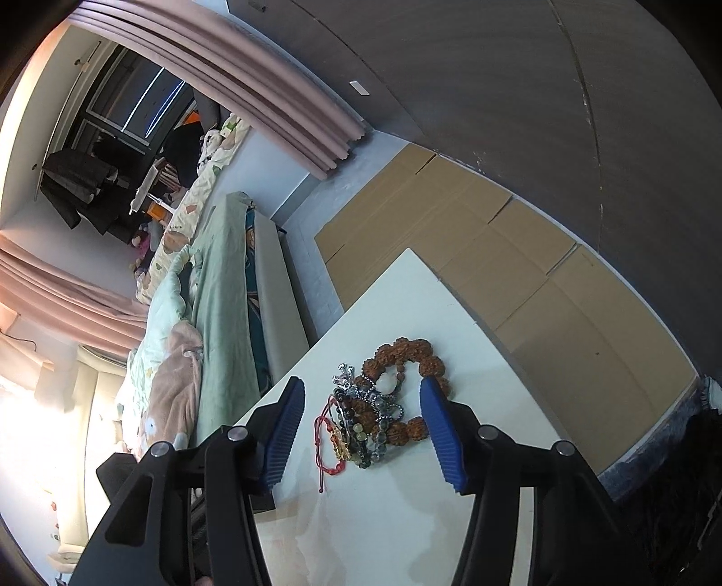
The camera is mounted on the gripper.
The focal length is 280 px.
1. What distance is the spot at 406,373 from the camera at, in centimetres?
23.7 cm
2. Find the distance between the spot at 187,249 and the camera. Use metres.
1.079 m
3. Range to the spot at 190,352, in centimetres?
62.7 cm
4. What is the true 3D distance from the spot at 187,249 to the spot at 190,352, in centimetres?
68.9 cm
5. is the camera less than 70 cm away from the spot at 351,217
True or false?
False
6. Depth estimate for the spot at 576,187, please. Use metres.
0.406 m
